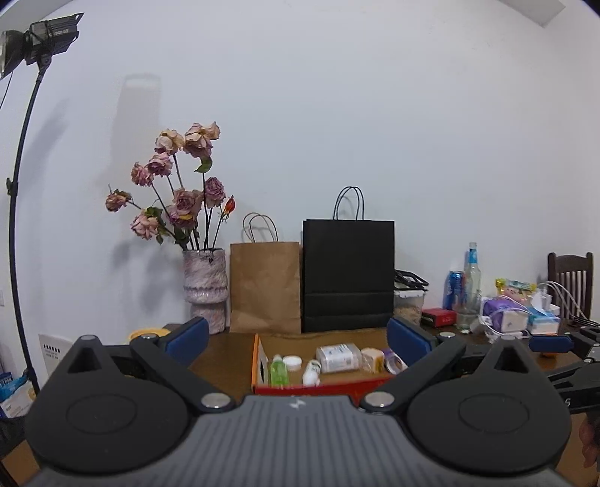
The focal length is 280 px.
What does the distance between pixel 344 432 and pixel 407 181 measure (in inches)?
35.97

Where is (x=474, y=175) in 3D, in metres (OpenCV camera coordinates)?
(0.645, -0.274, 0.859)

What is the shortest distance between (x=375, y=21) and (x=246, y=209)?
0.936 m

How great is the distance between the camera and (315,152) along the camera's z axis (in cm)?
83.9

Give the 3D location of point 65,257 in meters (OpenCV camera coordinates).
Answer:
(-0.919, 0.030, 0.814)

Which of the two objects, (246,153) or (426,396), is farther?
(246,153)

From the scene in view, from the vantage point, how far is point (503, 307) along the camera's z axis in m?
0.617

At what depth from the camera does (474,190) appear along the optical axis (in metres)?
0.861

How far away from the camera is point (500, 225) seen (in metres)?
0.868

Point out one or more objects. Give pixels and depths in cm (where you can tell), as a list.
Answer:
- clear bottle [337, 357]
- green bottle [279, 371]: 48.4 cm
- small white bottle [311, 372]: 47.8 cm

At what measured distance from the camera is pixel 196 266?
0.714 m

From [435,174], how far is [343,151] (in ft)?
1.086

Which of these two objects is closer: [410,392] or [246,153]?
[410,392]

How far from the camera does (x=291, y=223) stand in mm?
845

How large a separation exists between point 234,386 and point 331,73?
3.180 feet

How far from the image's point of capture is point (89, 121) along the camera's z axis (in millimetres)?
798

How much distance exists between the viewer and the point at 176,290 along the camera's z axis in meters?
0.841

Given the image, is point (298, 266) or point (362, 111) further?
point (362, 111)
